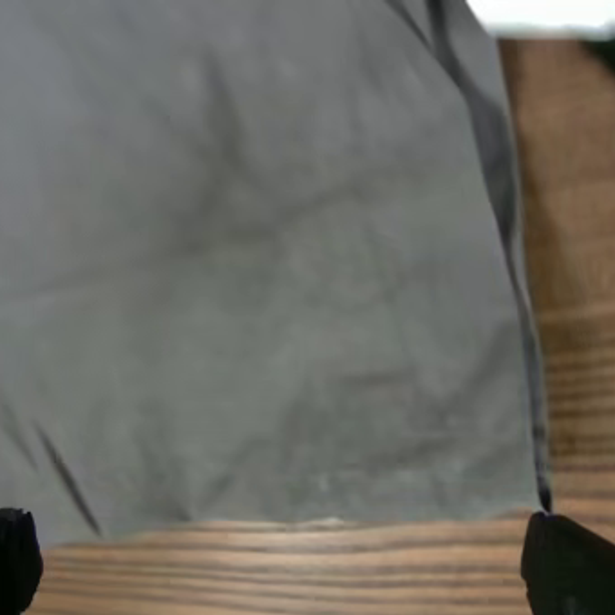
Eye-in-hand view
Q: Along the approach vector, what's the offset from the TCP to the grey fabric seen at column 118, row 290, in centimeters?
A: Around 12.1 cm forward.
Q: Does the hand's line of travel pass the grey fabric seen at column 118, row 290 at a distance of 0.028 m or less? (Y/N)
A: N
